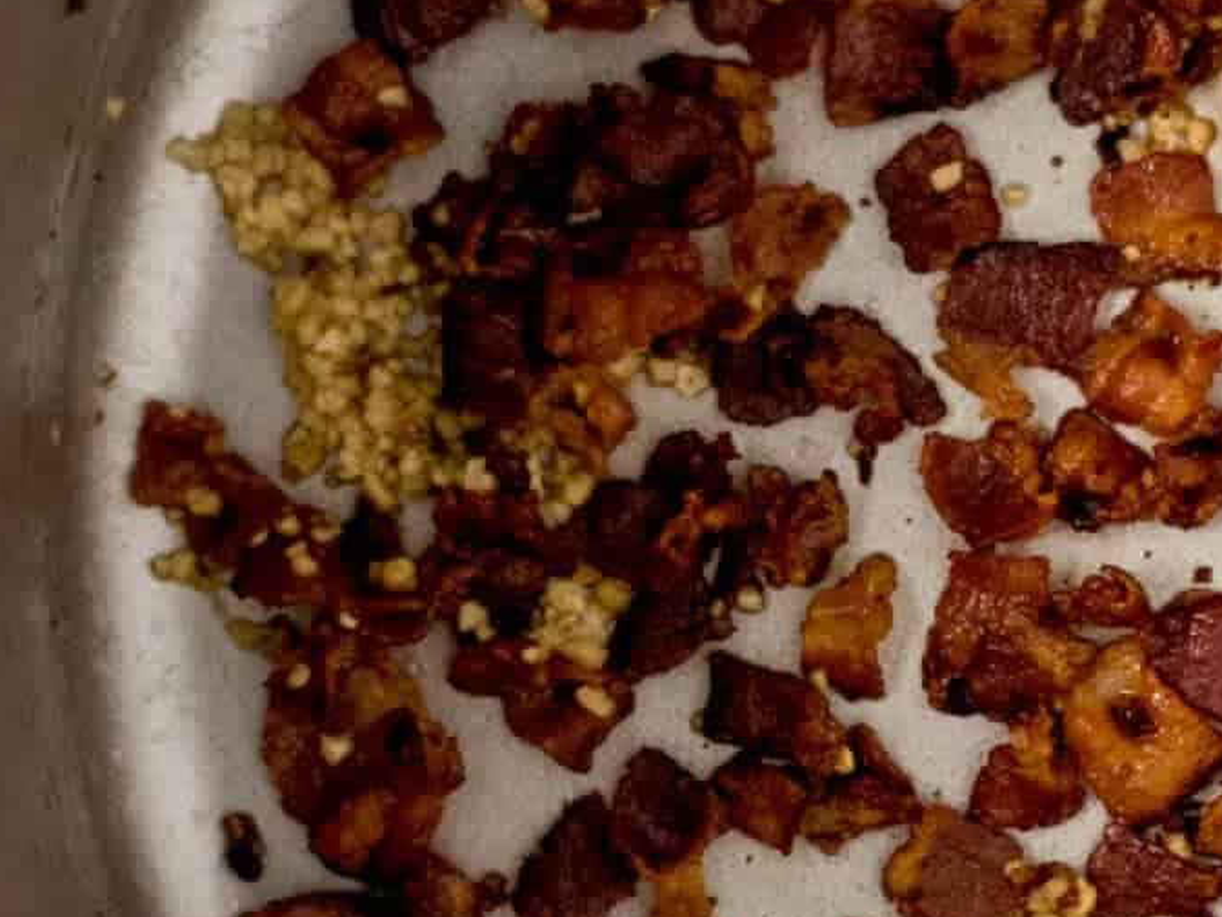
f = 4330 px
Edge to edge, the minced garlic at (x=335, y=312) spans 0.014 m.
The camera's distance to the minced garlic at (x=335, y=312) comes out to 0.383 m.
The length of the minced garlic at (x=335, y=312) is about 0.038 m.
